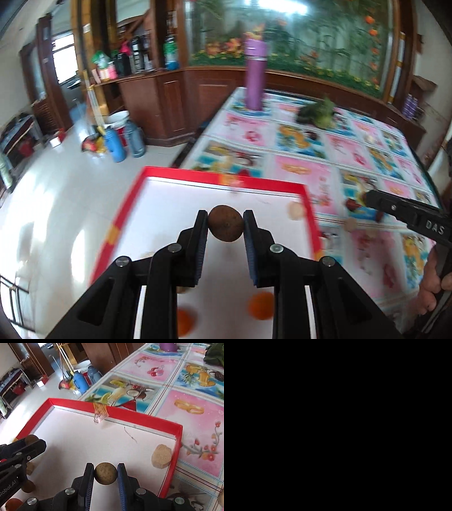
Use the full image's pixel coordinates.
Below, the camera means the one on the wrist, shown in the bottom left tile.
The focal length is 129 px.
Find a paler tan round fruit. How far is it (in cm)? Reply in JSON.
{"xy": [106, 473], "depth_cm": 11.3}
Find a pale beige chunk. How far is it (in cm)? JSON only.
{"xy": [161, 456], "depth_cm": 13.5}
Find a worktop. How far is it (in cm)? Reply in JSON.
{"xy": [199, 409], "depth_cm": 16.6}
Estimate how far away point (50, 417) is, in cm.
25.7
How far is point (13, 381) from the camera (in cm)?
254.5
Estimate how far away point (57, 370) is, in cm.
312.4
